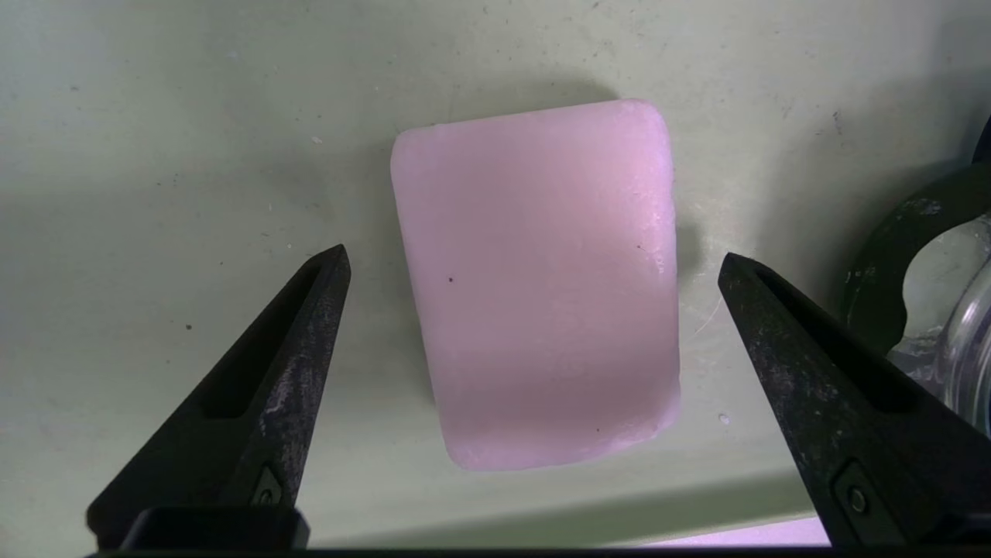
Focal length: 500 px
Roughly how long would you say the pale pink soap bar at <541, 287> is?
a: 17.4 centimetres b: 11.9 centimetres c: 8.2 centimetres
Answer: c: 8.2 centimetres
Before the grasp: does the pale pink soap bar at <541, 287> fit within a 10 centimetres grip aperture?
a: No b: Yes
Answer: b: Yes
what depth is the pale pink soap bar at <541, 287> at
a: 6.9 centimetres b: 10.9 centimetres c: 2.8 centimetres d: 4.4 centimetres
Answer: b: 10.9 centimetres
